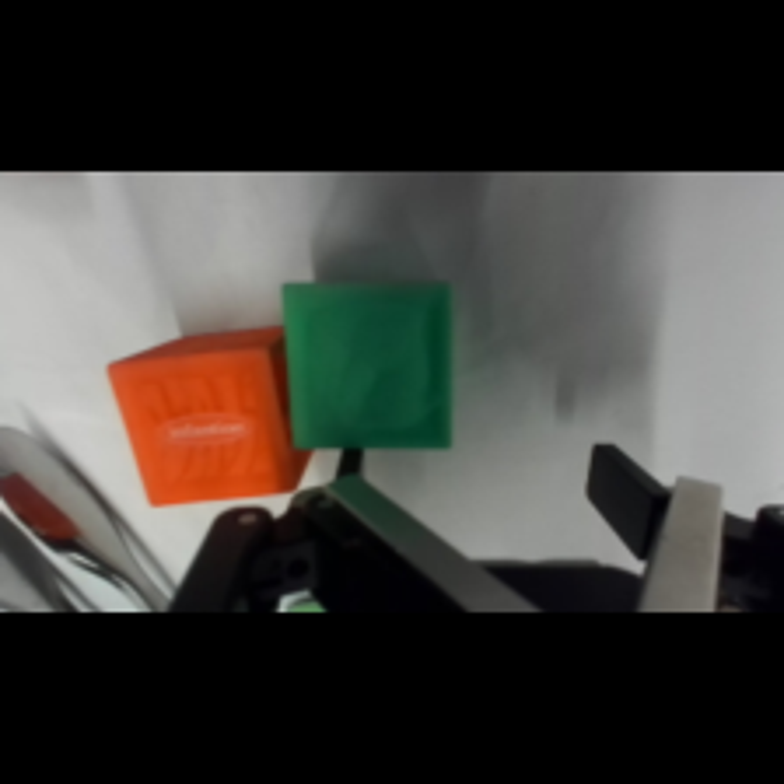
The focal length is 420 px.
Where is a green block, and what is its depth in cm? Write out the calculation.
Position in the image: (369, 365)
Edges: (288, 365), (449, 365)
Span in pixels = 449 − 288 = 161 px
Actual span ≈ 5.0 cm
Distance from the camera = focal length × actual span / span in pixels = 420 × 5.0 / 161 = 13.0 cm
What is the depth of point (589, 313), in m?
0.18
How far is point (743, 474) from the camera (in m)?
0.20
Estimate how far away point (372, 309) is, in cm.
12.7
